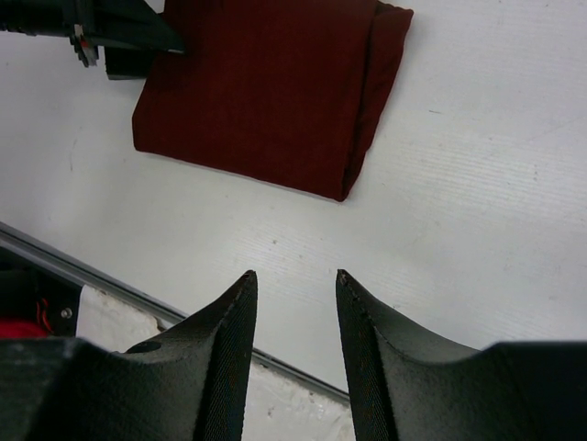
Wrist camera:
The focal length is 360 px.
The camera sees the spot at pixel (427,20) at a depth of 317 millimetres.
The camera is separated from the spot at pixel (60,319) by 469 millimetres.
In the real scene, the spot at pixel (218,326) and the spot at pixel (472,345) are separated by 284 millimetres, point to point.
The camera is separated from the spot at pixel (472,345) by 305 millimetres.
Of the spot at pixel (218,326) and the spot at pixel (555,392), the more remote from the camera is the spot at pixel (218,326).
